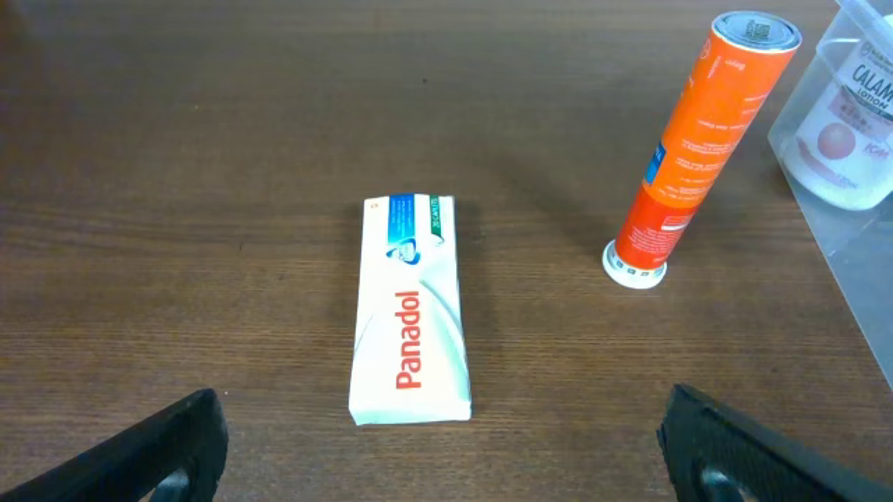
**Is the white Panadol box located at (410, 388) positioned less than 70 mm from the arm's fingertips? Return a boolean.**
False

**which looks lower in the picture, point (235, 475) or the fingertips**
Point (235, 475) is lower in the picture.

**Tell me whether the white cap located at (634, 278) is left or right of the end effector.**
Right, I think.

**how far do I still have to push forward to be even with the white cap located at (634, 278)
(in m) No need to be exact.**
Roughly 0.15 m.

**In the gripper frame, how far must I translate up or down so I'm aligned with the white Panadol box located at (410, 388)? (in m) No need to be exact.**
The gripper should go 0.06 m down.

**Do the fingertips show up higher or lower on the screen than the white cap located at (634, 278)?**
In the picture, the fingertips appear lower than the white cap located at (634, 278).

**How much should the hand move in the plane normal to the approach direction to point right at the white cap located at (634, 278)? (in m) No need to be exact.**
Shift 0.10 m right and 0.05 m down.

